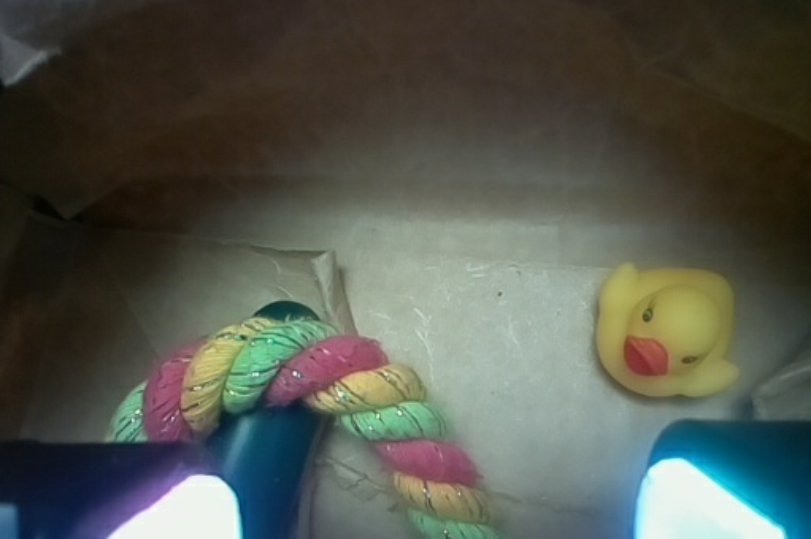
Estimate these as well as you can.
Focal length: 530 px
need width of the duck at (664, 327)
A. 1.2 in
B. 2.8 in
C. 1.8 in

A. 1.2 in

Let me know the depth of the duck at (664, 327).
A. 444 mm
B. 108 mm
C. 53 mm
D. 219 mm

B. 108 mm

